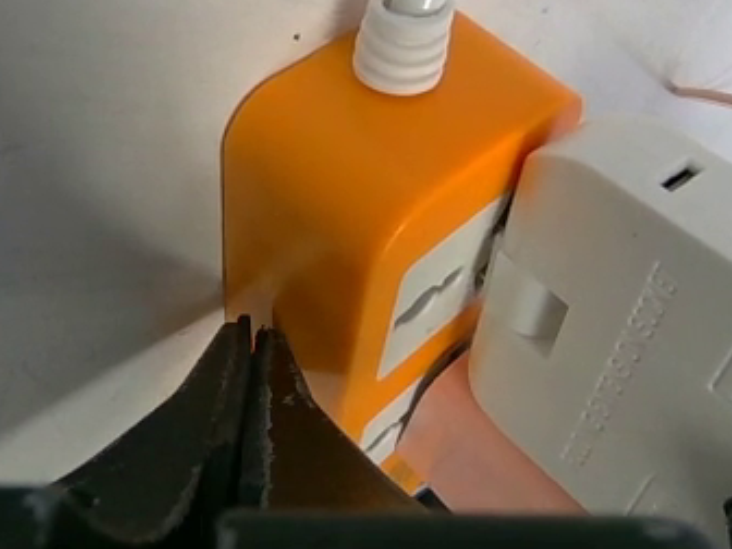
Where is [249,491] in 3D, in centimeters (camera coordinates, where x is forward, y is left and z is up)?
(8.0, 1.1, -2.0)

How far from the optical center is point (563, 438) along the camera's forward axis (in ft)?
0.506

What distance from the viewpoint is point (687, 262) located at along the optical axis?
11.6 centimetres

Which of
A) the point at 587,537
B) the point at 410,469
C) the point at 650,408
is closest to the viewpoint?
the point at 587,537

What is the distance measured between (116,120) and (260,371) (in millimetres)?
40

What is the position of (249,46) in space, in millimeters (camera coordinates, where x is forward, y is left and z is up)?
(115, 16, 31)

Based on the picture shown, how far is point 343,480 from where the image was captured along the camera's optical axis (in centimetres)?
8.4

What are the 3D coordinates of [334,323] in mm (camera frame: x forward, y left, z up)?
(127, 5, -7)

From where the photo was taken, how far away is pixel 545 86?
13.2 centimetres

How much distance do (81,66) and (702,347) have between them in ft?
0.291

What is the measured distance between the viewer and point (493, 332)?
15.9 centimetres

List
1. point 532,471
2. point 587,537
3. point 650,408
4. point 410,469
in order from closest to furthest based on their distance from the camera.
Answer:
point 587,537
point 650,408
point 532,471
point 410,469

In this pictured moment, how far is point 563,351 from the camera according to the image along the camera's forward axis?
0.474 feet

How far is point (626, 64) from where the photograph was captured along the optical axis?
245mm

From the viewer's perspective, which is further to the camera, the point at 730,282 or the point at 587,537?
the point at 730,282

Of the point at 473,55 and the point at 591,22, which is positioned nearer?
the point at 473,55

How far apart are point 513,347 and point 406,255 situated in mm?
45

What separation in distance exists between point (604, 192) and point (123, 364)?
3.31 inches

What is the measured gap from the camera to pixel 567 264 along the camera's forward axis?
0.135 metres

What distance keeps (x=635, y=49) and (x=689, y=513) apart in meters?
0.146

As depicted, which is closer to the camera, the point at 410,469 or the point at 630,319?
the point at 630,319

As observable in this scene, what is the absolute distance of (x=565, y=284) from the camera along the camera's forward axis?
0.449ft

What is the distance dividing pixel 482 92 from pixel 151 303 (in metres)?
0.063
